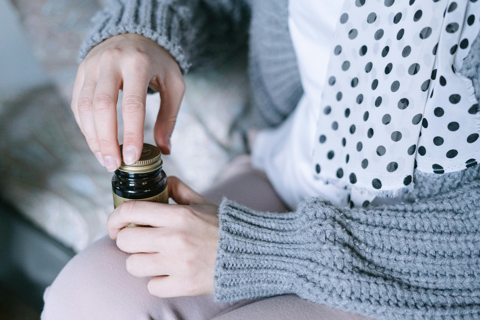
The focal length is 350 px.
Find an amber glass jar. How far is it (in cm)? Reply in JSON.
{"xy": [141, 179], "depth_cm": 31.5}
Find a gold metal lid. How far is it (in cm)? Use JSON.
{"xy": [144, 160], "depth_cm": 30.7}
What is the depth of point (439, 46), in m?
0.305
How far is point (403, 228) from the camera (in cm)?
32.7
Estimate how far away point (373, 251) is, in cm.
32.4
